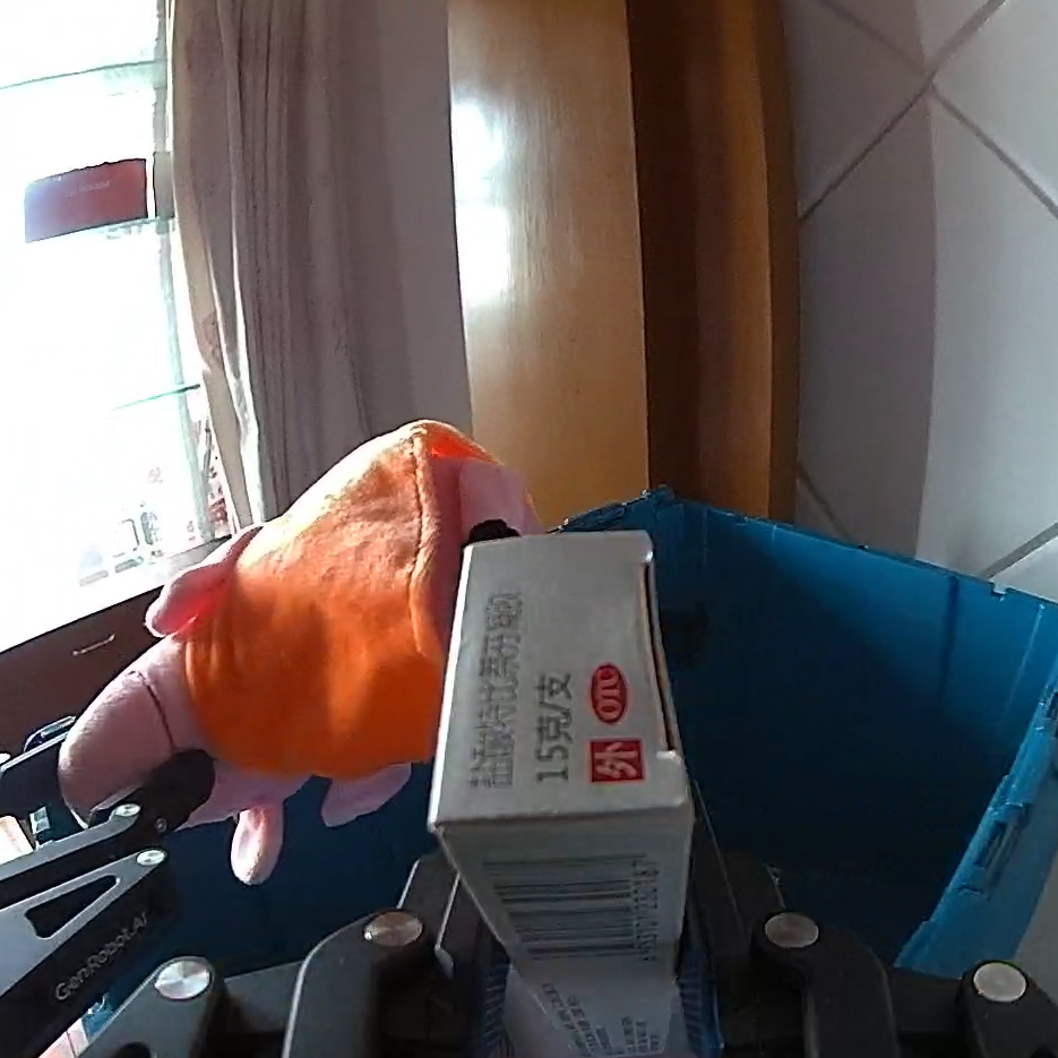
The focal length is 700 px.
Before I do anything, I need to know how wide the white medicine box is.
26 millimeters

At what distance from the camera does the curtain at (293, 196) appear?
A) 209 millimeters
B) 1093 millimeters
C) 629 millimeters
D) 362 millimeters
B

